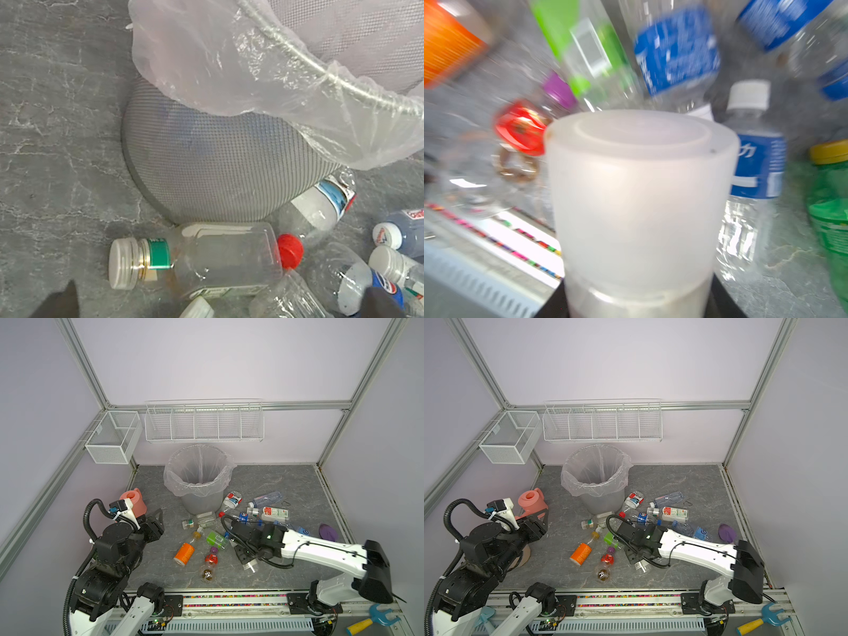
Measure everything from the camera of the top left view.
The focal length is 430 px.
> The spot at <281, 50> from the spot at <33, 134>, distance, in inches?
12.4 in
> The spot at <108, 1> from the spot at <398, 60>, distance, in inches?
15.4 in
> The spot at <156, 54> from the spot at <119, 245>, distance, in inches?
7.0 in
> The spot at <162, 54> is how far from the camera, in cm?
31.6 cm
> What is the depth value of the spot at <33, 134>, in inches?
18.4 in
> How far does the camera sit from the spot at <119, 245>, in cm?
41.8 cm
